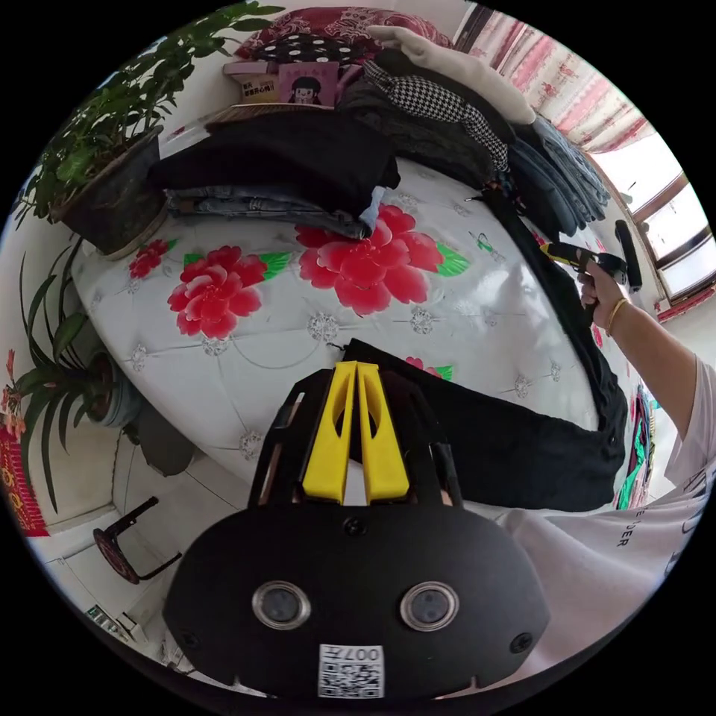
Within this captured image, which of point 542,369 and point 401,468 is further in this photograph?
point 542,369

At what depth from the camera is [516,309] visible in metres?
0.289

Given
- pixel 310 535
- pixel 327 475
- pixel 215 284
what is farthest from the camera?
pixel 215 284

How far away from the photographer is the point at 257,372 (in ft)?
0.656

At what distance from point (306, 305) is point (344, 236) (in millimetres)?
115

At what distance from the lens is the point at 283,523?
45 millimetres

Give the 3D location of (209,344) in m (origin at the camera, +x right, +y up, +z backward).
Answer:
(-0.163, 0.020, -0.195)

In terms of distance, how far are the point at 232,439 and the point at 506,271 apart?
477 mm

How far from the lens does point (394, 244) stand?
0.264 m

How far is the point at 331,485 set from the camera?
0.060 meters

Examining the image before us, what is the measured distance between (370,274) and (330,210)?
0.302 feet

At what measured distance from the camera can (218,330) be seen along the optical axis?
201mm

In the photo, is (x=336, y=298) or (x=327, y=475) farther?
(x=336, y=298)

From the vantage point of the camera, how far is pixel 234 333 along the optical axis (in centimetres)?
20.4

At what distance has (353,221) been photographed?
0.761 feet

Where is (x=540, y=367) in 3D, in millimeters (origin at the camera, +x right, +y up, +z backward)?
(307, -7, -278)

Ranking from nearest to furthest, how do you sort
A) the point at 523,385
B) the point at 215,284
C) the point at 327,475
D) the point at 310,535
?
the point at 310,535
the point at 327,475
the point at 215,284
the point at 523,385

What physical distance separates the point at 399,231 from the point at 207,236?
11.14 inches

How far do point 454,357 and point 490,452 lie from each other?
0.133 m

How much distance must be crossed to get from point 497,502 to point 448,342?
229 millimetres

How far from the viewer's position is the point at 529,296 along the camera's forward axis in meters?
0.307

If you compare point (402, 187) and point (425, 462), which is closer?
point (425, 462)

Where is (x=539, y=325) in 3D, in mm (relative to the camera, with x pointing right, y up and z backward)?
(330, 69, -297)
